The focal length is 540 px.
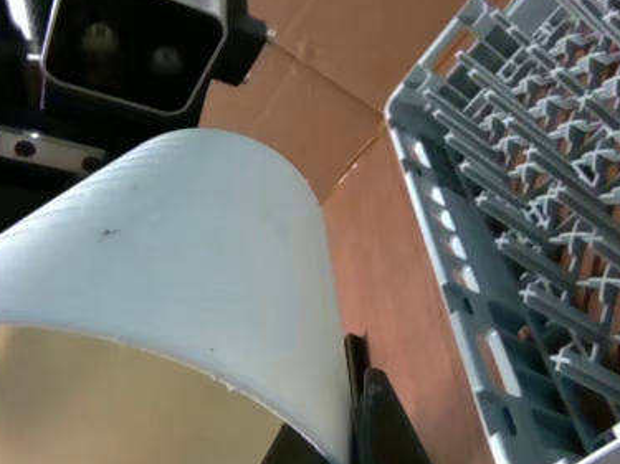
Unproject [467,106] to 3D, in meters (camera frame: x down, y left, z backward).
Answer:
(-0.151, -0.189, -0.631)

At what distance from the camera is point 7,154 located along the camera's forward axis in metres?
0.17

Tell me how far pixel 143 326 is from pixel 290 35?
747mm

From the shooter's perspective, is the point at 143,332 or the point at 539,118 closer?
the point at 143,332

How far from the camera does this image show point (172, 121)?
173mm

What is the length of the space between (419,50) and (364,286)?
35.2 centimetres

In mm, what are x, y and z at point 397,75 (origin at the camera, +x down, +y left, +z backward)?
(-234, -131, -789)

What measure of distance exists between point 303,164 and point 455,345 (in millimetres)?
466

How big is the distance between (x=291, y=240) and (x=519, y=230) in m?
0.38

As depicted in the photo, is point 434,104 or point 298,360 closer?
point 298,360

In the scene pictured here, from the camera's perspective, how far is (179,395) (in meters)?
0.13

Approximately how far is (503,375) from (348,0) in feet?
1.84

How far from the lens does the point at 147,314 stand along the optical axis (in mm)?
69

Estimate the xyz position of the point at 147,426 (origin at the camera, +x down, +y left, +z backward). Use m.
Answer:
(0.045, 0.037, -0.127)

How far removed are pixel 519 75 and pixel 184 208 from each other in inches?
23.09

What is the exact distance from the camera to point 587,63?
0.49 metres

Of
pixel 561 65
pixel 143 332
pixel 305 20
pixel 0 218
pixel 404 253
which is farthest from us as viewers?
pixel 305 20

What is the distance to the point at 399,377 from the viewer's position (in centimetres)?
56.1

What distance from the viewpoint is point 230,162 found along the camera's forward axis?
119 millimetres

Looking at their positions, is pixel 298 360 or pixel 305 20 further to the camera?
pixel 305 20

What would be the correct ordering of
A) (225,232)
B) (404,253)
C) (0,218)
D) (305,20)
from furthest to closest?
1. (305,20)
2. (404,253)
3. (0,218)
4. (225,232)

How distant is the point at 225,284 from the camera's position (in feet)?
0.26

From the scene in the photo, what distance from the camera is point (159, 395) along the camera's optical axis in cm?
12.8
